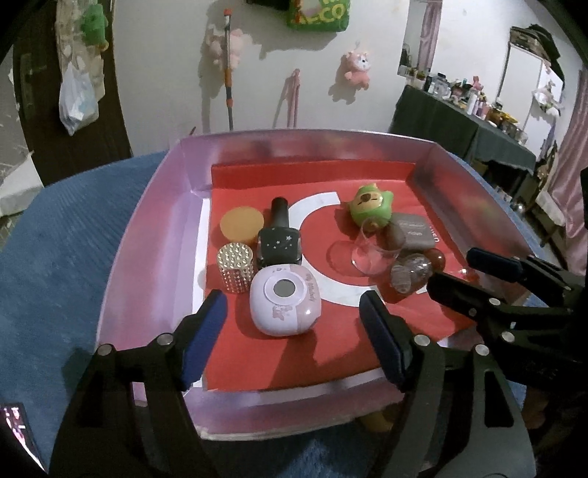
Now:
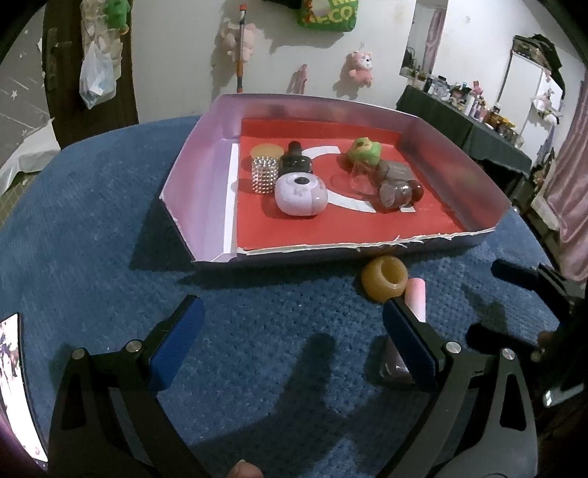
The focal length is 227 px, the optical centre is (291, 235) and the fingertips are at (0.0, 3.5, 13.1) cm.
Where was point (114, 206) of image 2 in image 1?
[75, 297]
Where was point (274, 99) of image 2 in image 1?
[253, 136]
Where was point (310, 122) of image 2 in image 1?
[301, 164]
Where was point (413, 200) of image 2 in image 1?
[432, 274]
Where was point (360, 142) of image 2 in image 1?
[366, 194]
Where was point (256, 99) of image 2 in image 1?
[230, 138]
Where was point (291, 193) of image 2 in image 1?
[270, 316]
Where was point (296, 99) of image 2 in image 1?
[282, 134]
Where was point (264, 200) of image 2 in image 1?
[238, 304]
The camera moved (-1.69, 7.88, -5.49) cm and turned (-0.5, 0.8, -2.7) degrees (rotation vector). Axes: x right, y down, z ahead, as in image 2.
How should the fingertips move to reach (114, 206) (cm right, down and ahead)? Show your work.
Match in image 1: (75, 297)
Lens distortion: too large to triangulate
Depth ≈ 18.5 cm
Right of the camera ≈ -18.7 cm
Down from the camera ≈ -3.1 cm
From the fingertips = (right, down, depth) − fingertips = (-18.7, -3.1, 18.5) − (0.0, 3.5, 13.1) = (-18.7, -6.6, 5.4) cm
Is that point where the fingertips would close? no
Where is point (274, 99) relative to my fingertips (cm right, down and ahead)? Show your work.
Match in image 1: (253, 136)
Lens distortion: too large to triangulate
Depth ≈ 26.3 cm
Right of the camera ≈ -2.3 cm
Down from the camera ≈ -18.0 cm
From the fingertips = (right, down, depth) − fingertips = (-2.3, -18.0, 26.3) − (0.0, 3.5, 13.1) = (-2.3, -21.5, 13.2) cm
Is that point where the fingertips would close? no
